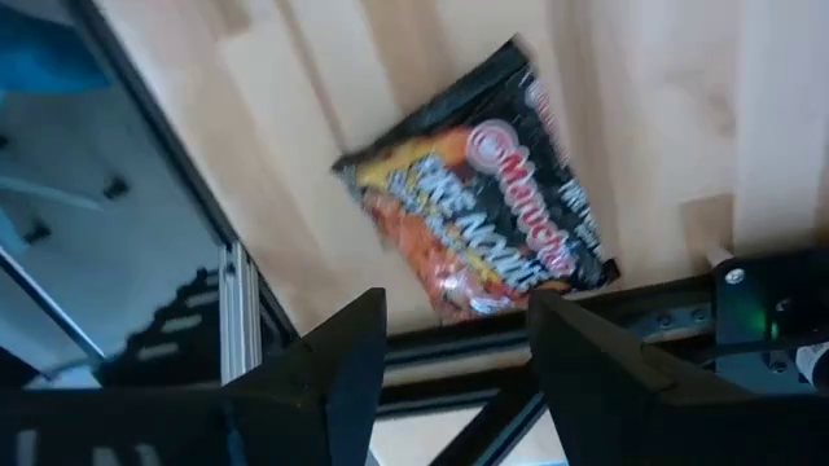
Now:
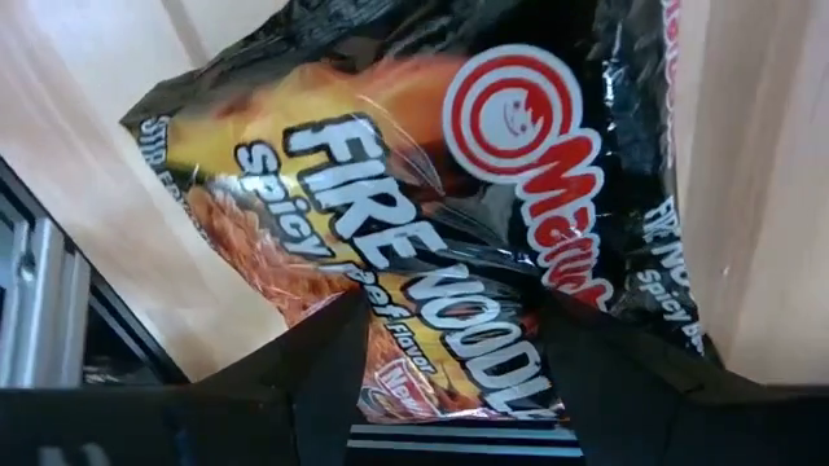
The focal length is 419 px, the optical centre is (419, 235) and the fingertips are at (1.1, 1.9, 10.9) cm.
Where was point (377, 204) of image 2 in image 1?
[445, 187]
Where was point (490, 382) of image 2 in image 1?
[506, 275]
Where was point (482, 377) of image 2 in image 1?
[502, 274]
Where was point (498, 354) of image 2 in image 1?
[508, 265]
